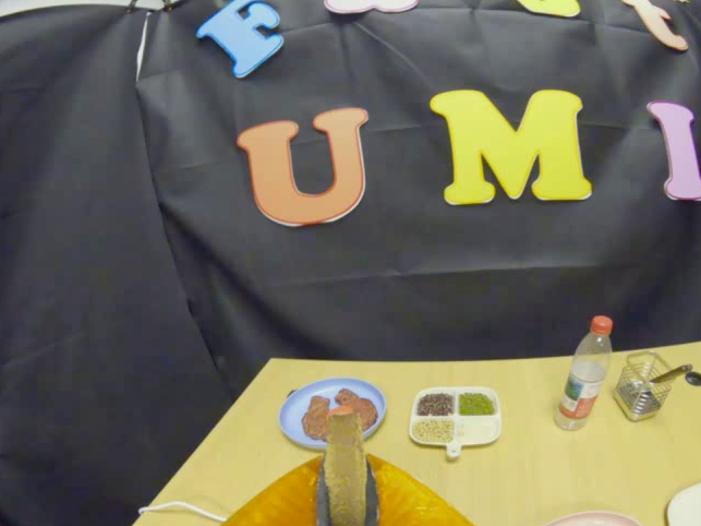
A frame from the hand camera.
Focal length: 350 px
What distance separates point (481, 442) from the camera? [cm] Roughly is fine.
47cm
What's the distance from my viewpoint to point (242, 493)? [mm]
411mm
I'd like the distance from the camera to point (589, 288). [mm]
728mm
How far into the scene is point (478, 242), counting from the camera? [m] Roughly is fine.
0.78m
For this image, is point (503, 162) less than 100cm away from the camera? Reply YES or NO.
YES
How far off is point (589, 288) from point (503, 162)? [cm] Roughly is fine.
41cm
